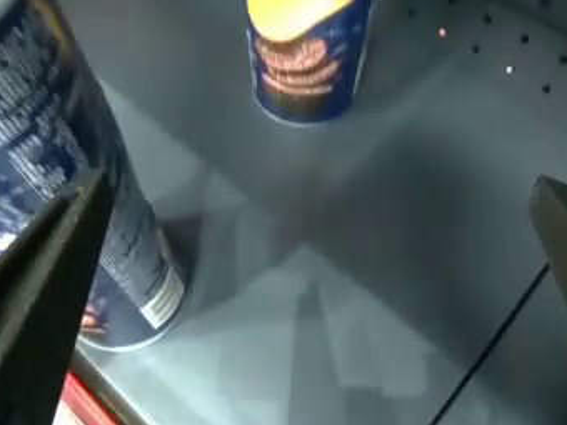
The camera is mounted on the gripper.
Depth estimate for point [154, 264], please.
0.230 metres.
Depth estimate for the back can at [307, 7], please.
0.258 metres.
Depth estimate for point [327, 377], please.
0.269 metres.
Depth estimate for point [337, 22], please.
0.268 metres.
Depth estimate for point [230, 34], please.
0.378 metres.
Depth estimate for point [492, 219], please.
0.306 metres.
